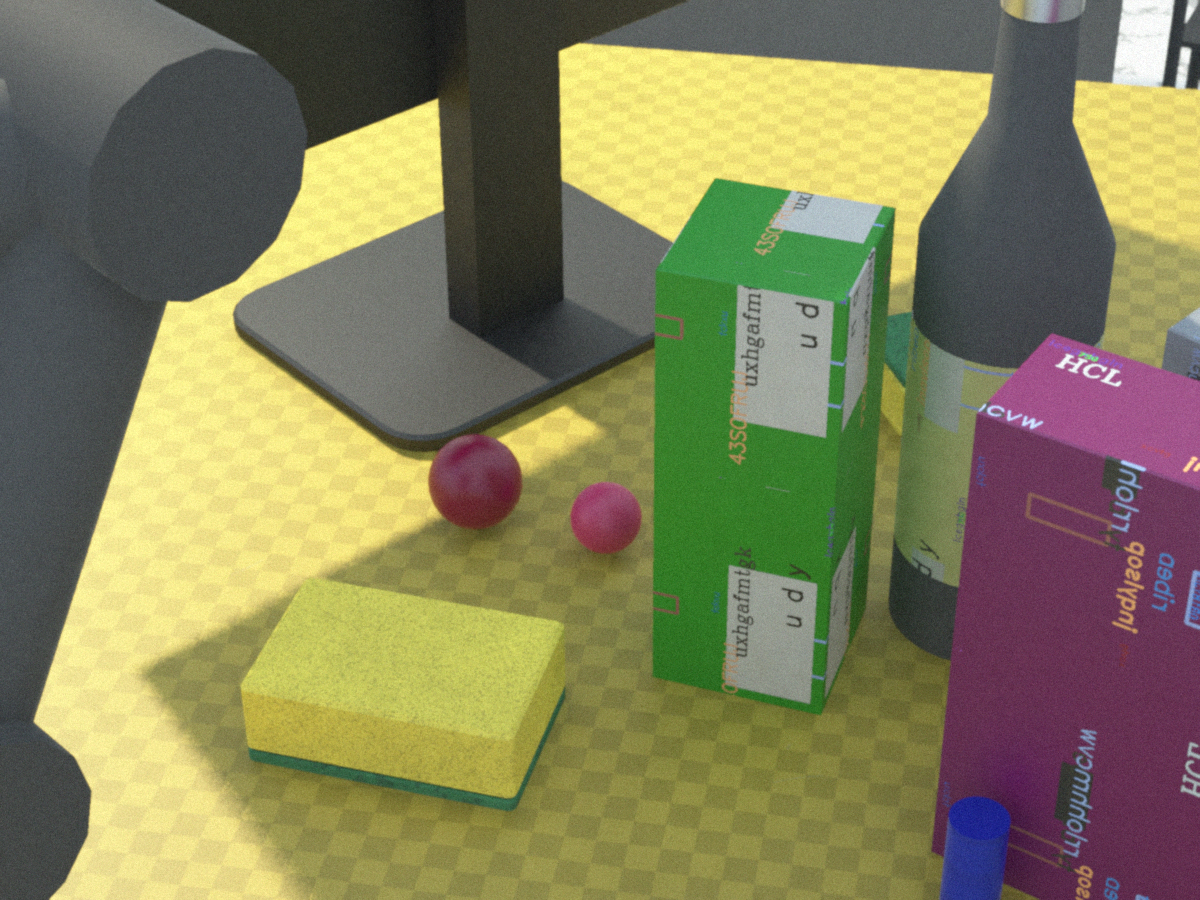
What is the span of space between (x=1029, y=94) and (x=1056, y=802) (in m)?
0.258

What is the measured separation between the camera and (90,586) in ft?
3.460

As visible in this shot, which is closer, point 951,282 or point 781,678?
point 951,282

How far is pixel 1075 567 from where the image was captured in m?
0.808

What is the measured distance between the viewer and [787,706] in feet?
3.232

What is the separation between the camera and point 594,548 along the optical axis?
105.9 centimetres

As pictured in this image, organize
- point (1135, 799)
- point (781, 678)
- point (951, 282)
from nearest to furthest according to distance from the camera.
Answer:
point (1135, 799)
point (951, 282)
point (781, 678)

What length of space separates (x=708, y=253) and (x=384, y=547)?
0.256 m

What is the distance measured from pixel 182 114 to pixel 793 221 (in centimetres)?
30.9

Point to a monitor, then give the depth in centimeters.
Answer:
[501, 206], 116.5 centimeters

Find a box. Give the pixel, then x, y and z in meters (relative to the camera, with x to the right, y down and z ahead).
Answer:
[767,439], at (0.064, -0.004, 0.912)

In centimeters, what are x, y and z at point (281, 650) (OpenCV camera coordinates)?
(-12.7, 8.0, 95.7)

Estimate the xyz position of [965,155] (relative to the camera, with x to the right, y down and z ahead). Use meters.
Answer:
(0.139, -0.112, 0.910)

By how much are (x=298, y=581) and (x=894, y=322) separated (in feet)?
1.044

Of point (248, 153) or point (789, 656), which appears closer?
point (248, 153)

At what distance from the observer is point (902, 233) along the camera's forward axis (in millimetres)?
1297

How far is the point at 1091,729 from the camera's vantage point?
0.840 meters

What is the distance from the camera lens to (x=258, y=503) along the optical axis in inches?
43.44

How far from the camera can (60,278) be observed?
69.0cm
